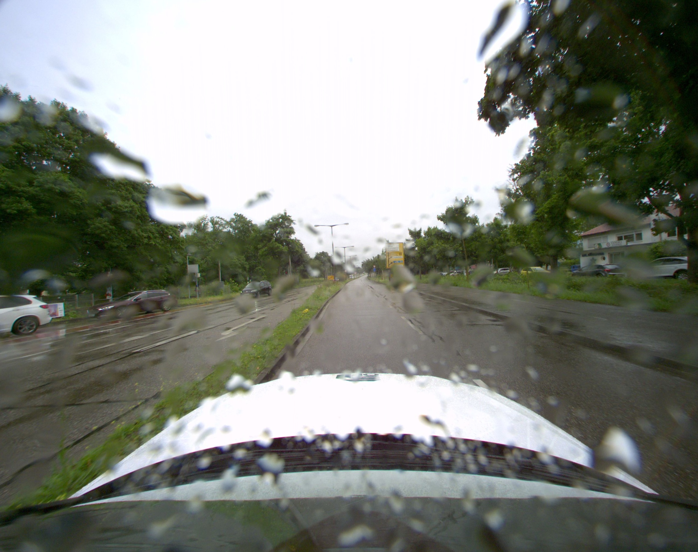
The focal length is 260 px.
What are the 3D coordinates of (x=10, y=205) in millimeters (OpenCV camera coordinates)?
(-27990, -5541, 21272)

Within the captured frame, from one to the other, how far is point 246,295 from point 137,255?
19299 mm

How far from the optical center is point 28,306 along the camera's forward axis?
1128 centimetres

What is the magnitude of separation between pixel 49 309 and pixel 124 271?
2192 centimetres

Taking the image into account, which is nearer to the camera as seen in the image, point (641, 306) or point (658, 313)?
point (658, 313)

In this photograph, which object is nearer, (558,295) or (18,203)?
(558,295)

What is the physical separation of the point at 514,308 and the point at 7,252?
124 ft

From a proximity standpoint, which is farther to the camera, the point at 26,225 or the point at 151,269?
the point at 151,269

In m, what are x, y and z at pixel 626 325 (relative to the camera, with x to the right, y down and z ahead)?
(6.31, 1.16, 6.05)

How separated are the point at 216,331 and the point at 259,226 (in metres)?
36.4

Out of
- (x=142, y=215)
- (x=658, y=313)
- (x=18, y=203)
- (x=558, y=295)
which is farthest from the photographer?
(x=142, y=215)

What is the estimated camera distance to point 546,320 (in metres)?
7.12

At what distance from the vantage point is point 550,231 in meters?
22.9

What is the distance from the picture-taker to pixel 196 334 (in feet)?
25.1

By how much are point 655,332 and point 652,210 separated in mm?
11513

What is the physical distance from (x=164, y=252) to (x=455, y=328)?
1762 inches

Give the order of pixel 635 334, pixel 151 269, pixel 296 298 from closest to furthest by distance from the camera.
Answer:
pixel 635 334
pixel 296 298
pixel 151 269

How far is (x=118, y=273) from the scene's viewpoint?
29646 millimetres

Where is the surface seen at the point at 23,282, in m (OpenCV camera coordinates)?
(-28.23, 0.69, 22.28)

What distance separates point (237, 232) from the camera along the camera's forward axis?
6497cm

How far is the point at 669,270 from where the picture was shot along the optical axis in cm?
1674

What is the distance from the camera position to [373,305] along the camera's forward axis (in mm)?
12855

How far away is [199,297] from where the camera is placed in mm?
25182
